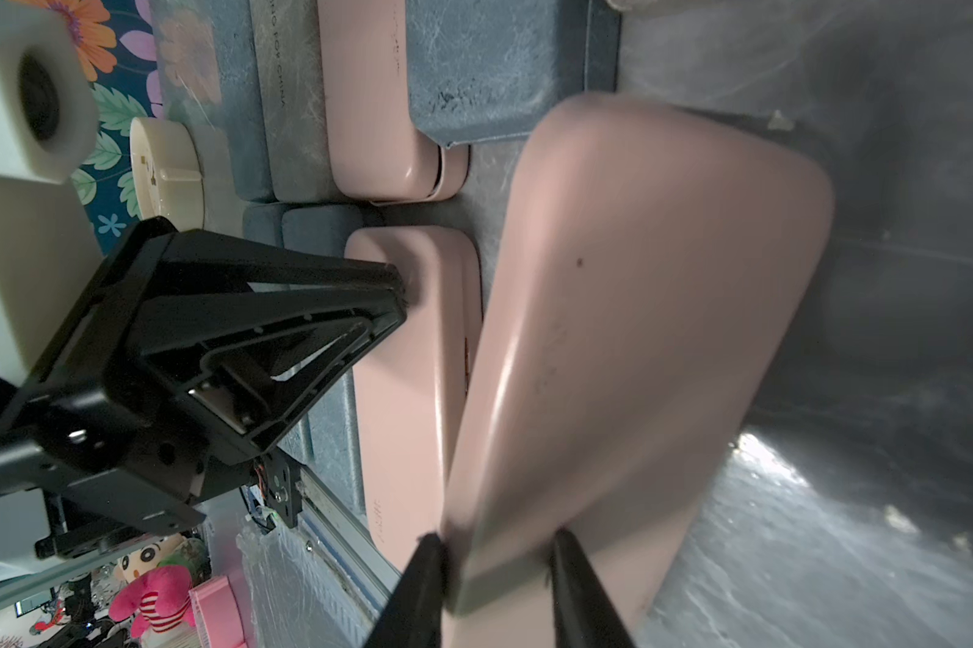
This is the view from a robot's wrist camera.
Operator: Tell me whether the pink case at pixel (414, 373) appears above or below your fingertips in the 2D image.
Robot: Above
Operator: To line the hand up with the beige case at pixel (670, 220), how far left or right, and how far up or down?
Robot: Right: 1.3 inches / up: 2.8 inches
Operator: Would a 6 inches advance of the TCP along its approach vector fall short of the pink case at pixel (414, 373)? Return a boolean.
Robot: False
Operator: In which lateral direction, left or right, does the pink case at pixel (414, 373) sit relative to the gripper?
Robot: Left
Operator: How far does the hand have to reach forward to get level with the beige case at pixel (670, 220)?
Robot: About 0.4 inches
